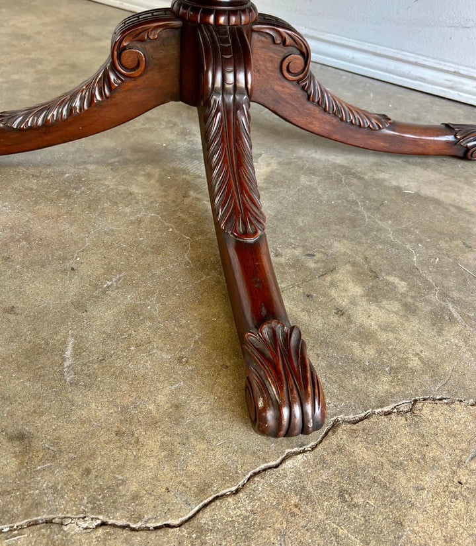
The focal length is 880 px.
Set the gripper width for the carved claw foot located at (281,382): how wide is it?
Answer: My estimate is 6.1 cm.
closer one? the carved wooden table leg located at (244,237) / the carved claw foot located at (281,382)
Answer: The carved claw foot.
What's the distance from my viewpoint to the acanthus leaf carving located at (231,133)?
Answer: 93.5 cm, roughly.
